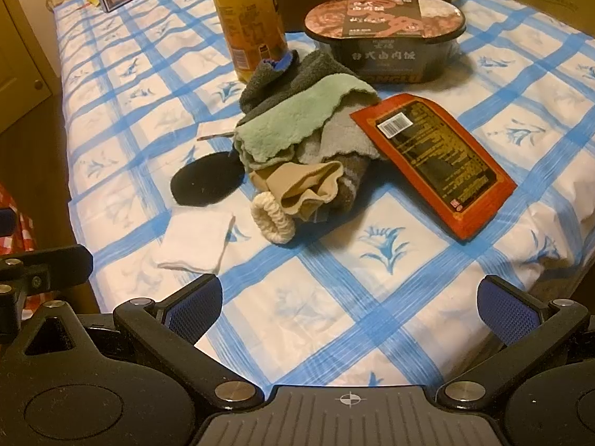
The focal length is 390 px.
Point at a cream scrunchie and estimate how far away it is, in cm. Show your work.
Location: (276, 224)
Endpoints: (254, 198), (289, 241)
Apparent size = √((289 - 254)² + (241 - 198)²) = 55 px
Actual size ≈ 5.1 cm
Depth = focal length · actual size / apparent size = 390 · 5.1 / 55 = 36.2 cm
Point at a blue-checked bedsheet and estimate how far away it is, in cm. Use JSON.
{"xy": [369, 298], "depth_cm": 32.5}
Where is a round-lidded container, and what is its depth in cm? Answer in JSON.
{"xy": [383, 38], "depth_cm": 45.1}
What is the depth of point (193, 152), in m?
0.471
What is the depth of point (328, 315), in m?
0.319
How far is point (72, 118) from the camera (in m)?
0.560
